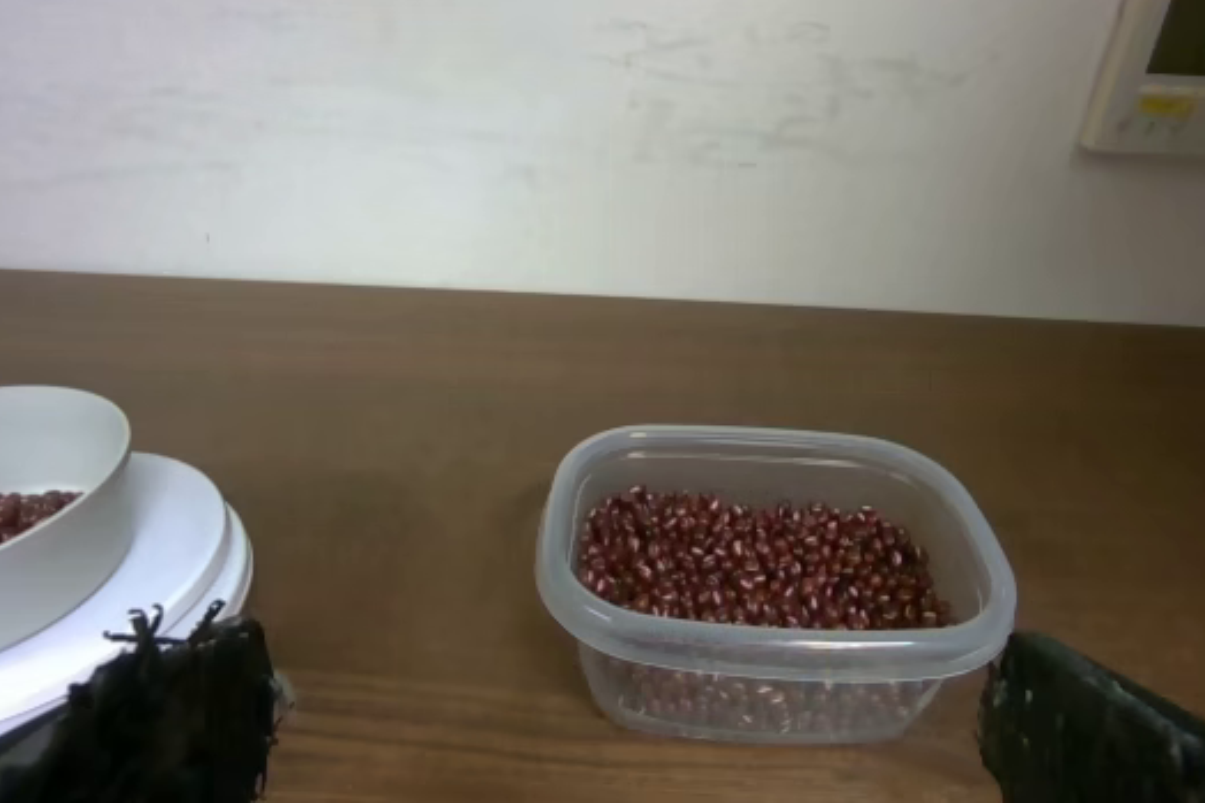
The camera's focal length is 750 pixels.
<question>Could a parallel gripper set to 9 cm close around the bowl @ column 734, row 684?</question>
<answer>No</answer>
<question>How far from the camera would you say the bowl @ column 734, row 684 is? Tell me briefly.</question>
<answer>Along the camera's viewing axis, the bowl @ column 734, row 684 is 23.9 cm out.</answer>
